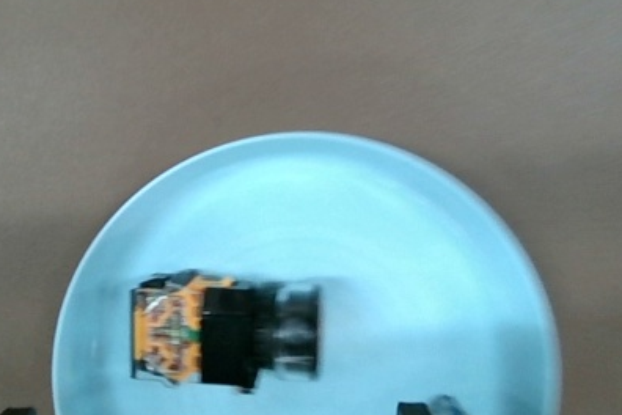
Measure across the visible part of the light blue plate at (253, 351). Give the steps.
Physical size ≈ 17.9 cm
Opposite edges: (57, 412), (531, 267)
Apparent size = √((531 − 57)² + (412 − 267)²) = 496 px
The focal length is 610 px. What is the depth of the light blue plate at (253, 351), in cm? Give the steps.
Depth = focal length × physical size ÷ apparent size = 610 × 17.9 ÷ 496 = 22.0 cm
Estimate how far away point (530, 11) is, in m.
0.23
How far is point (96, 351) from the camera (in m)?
0.23
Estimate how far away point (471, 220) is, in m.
0.22
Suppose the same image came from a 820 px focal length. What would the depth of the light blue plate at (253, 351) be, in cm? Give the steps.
Depth = focal length × physical size ÷ apparent size = 820 × 17.9 ÷ 496 = 29.6 cm
